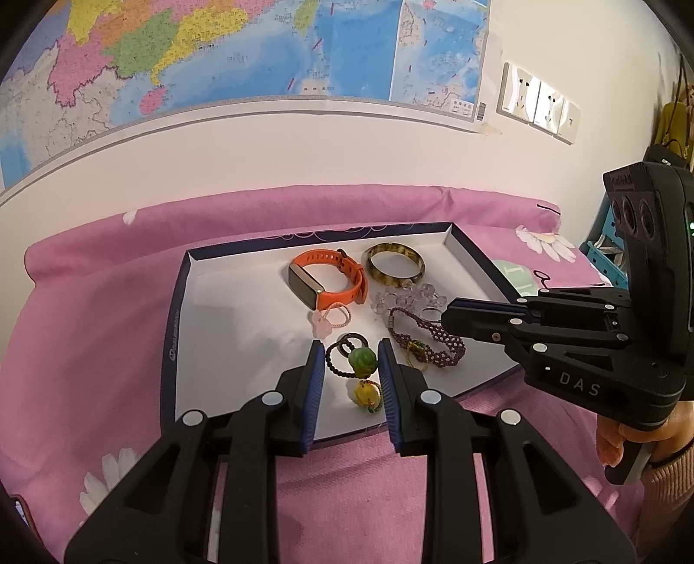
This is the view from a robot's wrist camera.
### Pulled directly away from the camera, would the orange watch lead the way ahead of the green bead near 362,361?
yes

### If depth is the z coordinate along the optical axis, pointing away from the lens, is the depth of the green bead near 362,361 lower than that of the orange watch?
yes

